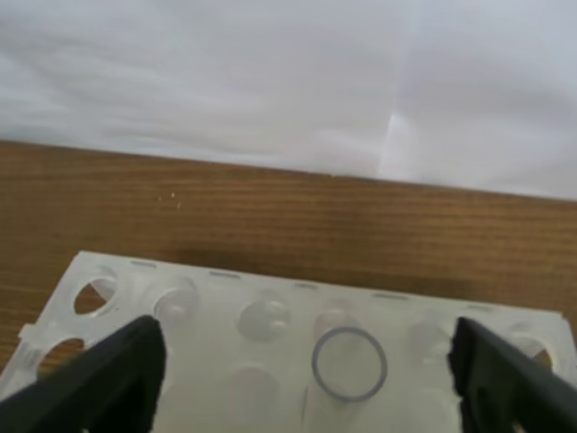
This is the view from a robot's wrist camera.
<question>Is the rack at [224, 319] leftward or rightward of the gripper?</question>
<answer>Left.</answer>
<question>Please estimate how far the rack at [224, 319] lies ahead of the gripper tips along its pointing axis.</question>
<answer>29 mm.</answer>
